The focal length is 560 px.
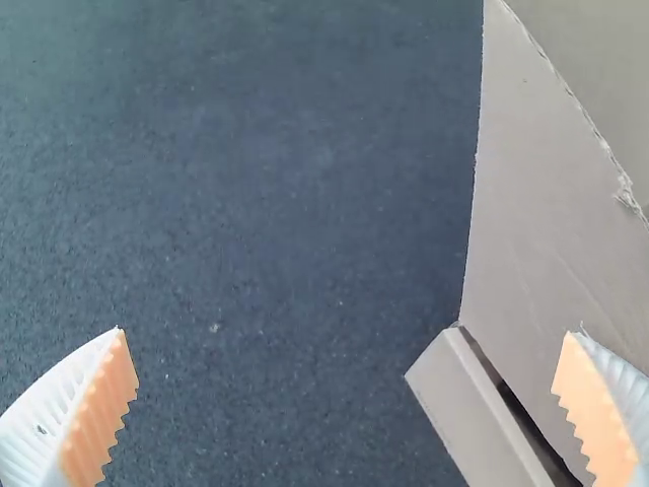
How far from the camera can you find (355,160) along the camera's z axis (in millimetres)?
324

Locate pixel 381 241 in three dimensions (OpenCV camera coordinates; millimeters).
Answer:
(17, -6, 304)

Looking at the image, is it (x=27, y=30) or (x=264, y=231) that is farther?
(x=27, y=30)

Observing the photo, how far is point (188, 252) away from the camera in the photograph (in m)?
0.293

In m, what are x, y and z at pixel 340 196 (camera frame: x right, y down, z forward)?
(-0.006, -0.032, 0.314)

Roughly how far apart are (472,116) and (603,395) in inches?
10.86

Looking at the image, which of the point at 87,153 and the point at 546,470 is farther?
the point at 87,153

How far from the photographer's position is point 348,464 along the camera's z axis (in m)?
0.255

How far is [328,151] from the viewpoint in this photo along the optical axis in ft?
1.068

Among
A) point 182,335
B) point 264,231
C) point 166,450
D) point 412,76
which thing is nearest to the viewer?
point 166,450

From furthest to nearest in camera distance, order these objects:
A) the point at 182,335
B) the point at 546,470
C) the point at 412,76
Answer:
the point at 412,76 > the point at 182,335 > the point at 546,470

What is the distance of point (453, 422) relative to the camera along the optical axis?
0.234 meters

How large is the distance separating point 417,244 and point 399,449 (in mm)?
112

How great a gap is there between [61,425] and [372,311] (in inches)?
8.29

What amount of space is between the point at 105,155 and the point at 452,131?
219 mm

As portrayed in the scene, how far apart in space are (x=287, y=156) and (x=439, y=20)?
17.0 centimetres

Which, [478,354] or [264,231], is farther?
[264,231]

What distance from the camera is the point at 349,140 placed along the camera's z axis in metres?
0.330

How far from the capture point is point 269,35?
36.4 cm

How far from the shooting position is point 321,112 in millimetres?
338

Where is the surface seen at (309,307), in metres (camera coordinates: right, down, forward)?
(-0.021, 0.028, 0.286)

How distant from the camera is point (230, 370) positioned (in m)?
0.269

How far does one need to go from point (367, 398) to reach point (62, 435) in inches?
7.78
